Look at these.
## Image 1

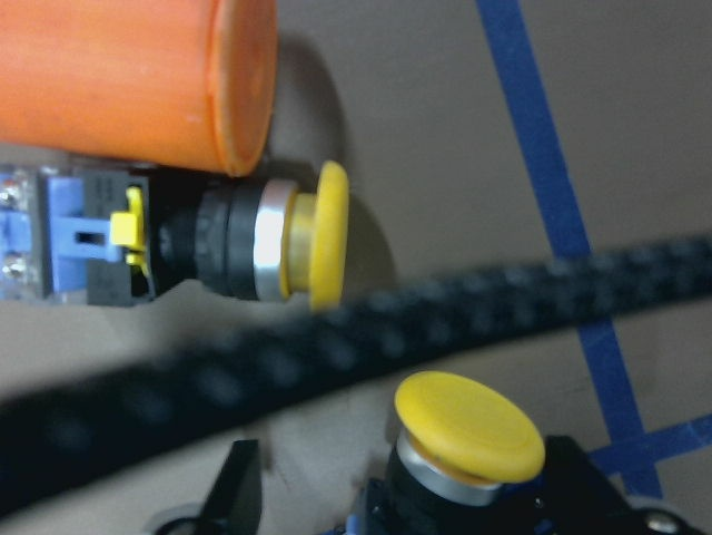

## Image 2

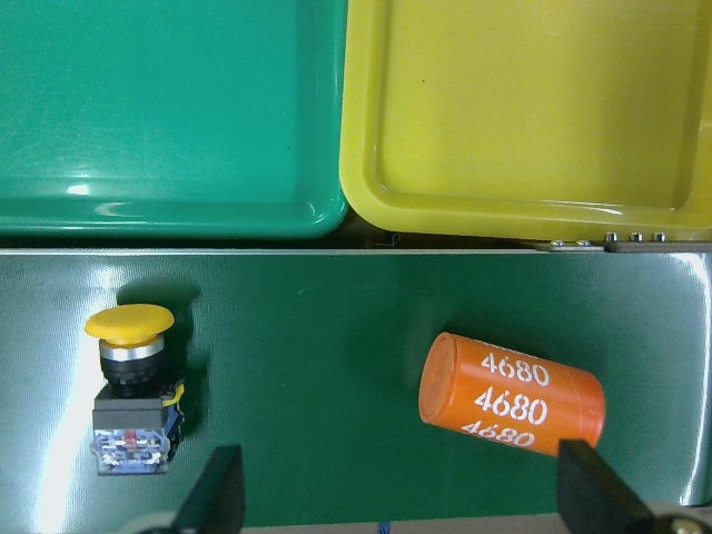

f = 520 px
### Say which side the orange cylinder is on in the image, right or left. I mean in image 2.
Right.

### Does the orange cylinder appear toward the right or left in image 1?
Left.

